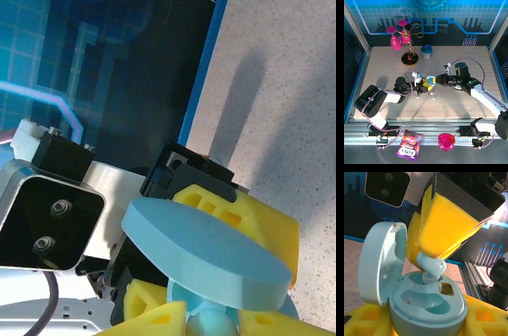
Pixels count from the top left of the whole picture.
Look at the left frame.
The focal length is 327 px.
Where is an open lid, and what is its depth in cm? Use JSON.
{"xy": [203, 249], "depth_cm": 7.8}
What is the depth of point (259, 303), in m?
0.07
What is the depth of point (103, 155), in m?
0.70
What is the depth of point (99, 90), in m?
0.65
